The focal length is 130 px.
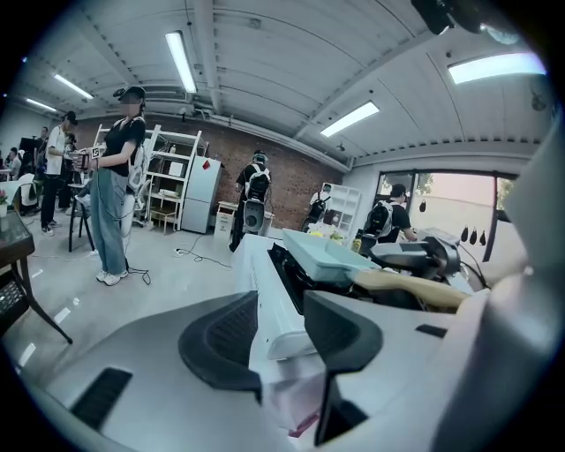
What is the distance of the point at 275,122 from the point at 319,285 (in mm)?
3809

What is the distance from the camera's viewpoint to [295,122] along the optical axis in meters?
2.677

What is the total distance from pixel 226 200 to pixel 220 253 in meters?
1.583

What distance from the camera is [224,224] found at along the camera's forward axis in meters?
2.705

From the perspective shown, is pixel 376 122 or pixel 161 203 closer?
pixel 376 122

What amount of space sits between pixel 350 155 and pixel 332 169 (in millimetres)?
685

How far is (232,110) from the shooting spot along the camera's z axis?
2.574 metres

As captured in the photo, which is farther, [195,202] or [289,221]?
[289,221]

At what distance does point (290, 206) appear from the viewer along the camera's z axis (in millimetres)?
3664

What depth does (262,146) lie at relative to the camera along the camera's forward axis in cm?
314.6

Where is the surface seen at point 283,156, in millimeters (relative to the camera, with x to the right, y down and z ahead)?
(53, -1893, 3356)

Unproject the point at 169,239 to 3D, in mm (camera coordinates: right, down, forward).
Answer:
(-1935, 225, 1910)

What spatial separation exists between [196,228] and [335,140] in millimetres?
3873

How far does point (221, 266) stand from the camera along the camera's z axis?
1.736 meters

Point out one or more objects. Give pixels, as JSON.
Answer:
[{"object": "pan", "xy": [322, 256]}]

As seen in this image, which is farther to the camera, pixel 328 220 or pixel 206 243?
pixel 328 220

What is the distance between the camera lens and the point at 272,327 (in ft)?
0.447

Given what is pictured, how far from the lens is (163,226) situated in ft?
7.563
